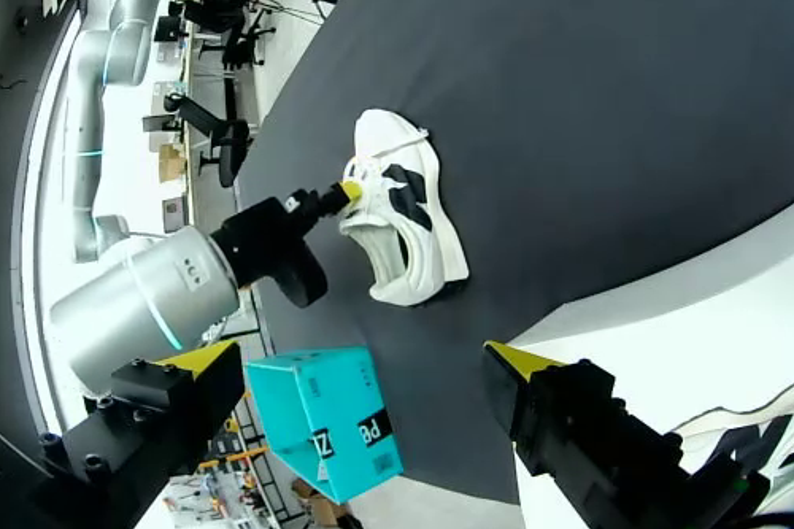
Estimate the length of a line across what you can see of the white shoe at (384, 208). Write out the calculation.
Physical size ≈ 13.4 cm
Opposite edges: (340, 221), (438, 194)
Apparent size = sqrt((438 - 340)^2 + (221 - 194)^2) = 102 px
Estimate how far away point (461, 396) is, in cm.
42.5
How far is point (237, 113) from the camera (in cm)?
389.2
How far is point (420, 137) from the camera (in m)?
0.443
